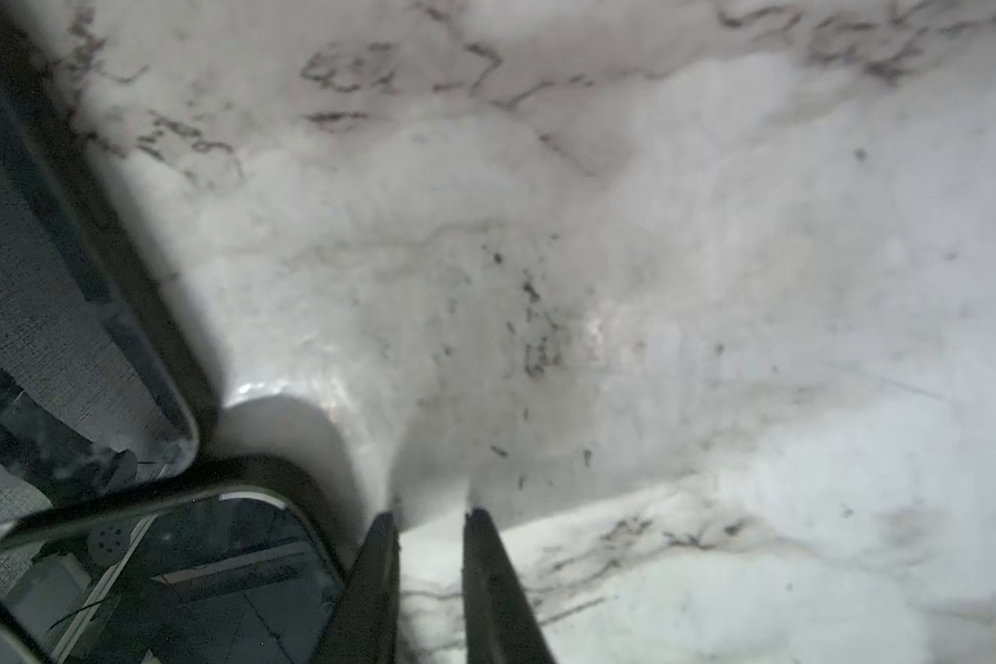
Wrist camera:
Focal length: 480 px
Up or down, in the image from the gripper's camera, to point the fingers at the phone near column 176, row 599? Reply in plain English.

Down, in its own frame.

Please report the distance between the lens and the phone near column 176, row 599. Reply in plain English.

Estimated at 10.1 centimeters.

Looking at the image, how far left or right of the fingertips is the phone near column 176, row 599? Reply in plain English.

5.1 centimeters left.

